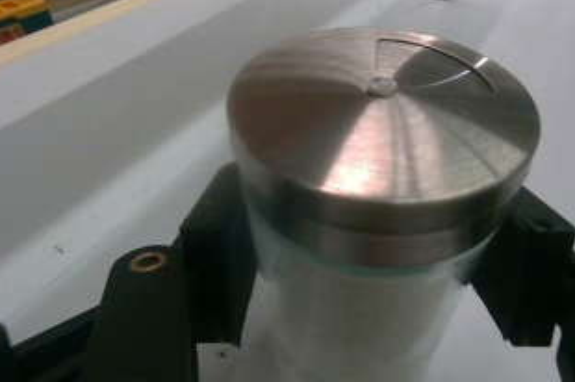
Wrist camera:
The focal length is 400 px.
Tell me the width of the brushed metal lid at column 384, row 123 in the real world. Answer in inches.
2 inches
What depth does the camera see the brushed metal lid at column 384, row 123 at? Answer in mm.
65 millimetres
